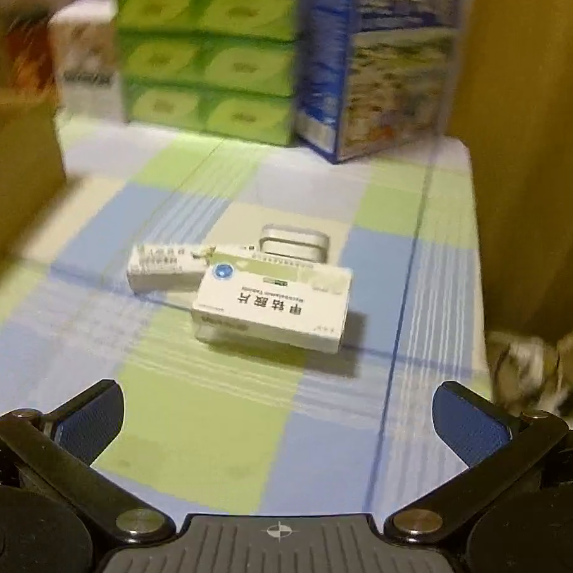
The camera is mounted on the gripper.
The true length of the white Mecobalamin tablet box at (260, 294), not its pixel size, is 12.3 centimetres.
The depth of the blue carton at (380, 18) is 51.2 centimetres.
